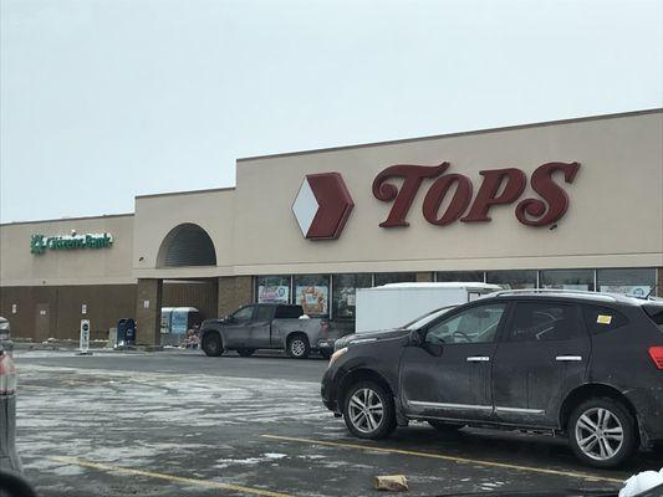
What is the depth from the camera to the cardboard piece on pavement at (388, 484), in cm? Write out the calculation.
Opposite edges: (373, 483), (408, 483)
Real size across the view ≈ 28.9 cm
Size in pixels = 408 - 373 = 35 px
Focal length ≈ 810 px
Depth = focal length · real size / size in pixels = 810 · 28.9 / 35 = 668.8 cm
